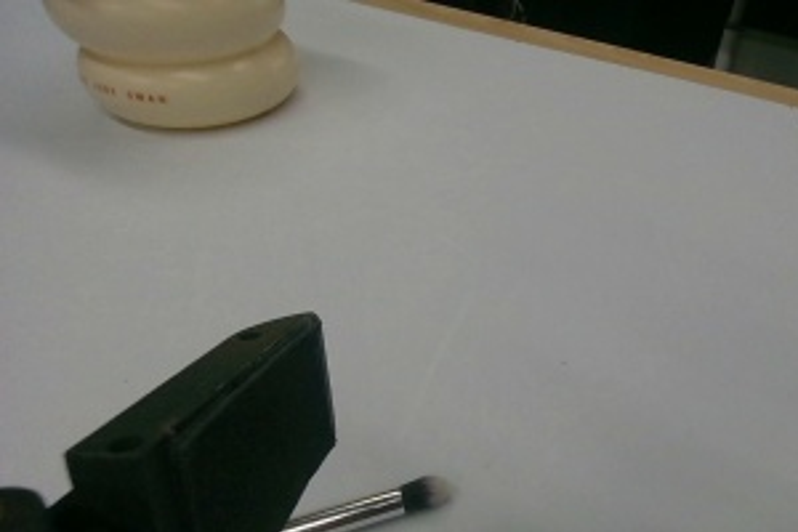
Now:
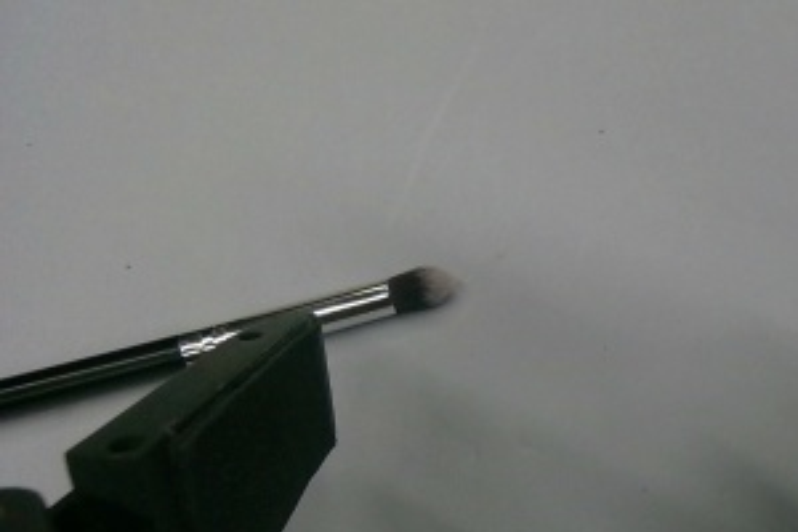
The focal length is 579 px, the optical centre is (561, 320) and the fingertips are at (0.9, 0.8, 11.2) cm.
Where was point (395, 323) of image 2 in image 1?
[404, 521]
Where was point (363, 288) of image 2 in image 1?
[380, 493]
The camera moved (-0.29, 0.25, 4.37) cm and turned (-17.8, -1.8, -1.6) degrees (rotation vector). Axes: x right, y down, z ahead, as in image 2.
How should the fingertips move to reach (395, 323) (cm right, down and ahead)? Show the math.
Same point in image 1: (404, 521)
Lens distortion: small
With the camera's turn undone = (404, 521) rotated by (17.8, 1.8, 1.6) degrees = (429, 329)
Parallax in x = 429 − 395 = 34 px
Pixels from centre = 429 − 561 = -132 px
Depth = (focal length × move right − pixels from centre × move ahead) / parallax = (579 × (-0.29) − (-132) × 4.37) / 34 = (-167.91 − (-576.84)) / 34 = 408.93 / 34 = 12.0 cm
Right of the camera = (x − centre x) × depth / focal length = (395 − 561) × 12.0 / 579 = -3.4 cm
Down from the camera = (y − centre y) × depth / focal length = (323 − 320) × 12.0 / 579 = 0.1 cm
From the fingertips = (right, down, depth) − fingertips = (-3.4, 0.1, 12.0) − (0.9, 0.8, 11.2) = (-4.3, -0.7, 0.8) cm
Between the fingers? maybe
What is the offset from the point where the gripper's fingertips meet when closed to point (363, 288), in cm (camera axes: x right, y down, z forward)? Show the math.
Same point in image 1: (380, 493)
Lens distortion: small
With the camera's turn undone = (380, 493) rotated by (17.8, 1.8, 1.6) degrees = (405, 303)
Parallax in x = 405 − 363 = 42 px
Pixels from centre = 405 − 561 = -156 px
Depth = (focal length × move right − pixels from centre × move ahead) / parallax = (579 × (-0.29) − (-156) × 4.37) / 42 = (-167.91 − (-681.72)) / 42 = 513.81 / 42 = 12.2 cm
Right of the camera = (x − centre x) × depth / focal length = (363 − 561) × 12.2 / 579 = -4.2 cm
Down from the camera = (y − centre y) × depth / focal length = (288 − 320) × 12.2 / 579 = -0.7 cm
From the fingertips = (right, down, depth) − fingertips = (-4.2, -0.7, 12.2) − (0.9, 0.8, 11.2) = (-5.1, -1.5, 1.0) cm
Between the fingers? no
